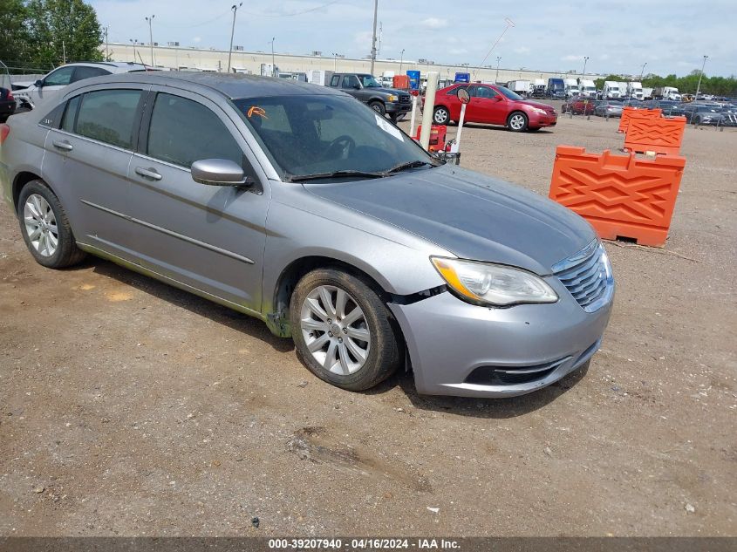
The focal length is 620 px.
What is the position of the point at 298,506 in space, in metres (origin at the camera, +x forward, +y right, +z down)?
(2.69, -0.31, 1.01)

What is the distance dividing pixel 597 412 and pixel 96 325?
338 cm

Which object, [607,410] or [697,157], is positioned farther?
[697,157]

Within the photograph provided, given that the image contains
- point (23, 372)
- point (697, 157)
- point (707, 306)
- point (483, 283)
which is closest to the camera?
point (483, 283)

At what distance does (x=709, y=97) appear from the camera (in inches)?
3147

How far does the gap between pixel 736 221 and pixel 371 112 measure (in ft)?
22.0

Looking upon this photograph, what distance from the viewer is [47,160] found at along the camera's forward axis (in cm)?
490

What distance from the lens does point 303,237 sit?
350 cm

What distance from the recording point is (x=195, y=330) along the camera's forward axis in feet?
14.3

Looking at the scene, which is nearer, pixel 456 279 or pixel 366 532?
pixel 366 532

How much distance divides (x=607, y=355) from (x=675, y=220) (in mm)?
5462

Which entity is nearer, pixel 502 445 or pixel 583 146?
pixel 502 445

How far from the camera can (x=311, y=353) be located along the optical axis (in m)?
3.72

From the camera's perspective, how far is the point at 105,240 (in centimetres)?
465

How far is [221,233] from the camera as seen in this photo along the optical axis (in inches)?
152

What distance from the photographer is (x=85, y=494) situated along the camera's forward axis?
2.70m

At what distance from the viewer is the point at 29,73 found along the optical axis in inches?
1283

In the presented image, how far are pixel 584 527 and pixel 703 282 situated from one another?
171 inches

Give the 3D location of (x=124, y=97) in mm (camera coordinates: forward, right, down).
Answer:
(4566, -1812, -1327)

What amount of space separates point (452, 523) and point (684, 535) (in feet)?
3.30

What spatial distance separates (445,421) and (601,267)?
1.42m

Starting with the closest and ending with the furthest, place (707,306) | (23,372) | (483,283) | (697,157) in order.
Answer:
(483,283) < (23,372) < (707,306) < (697,157)

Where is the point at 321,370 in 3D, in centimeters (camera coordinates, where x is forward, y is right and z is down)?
(370, -28, 57)
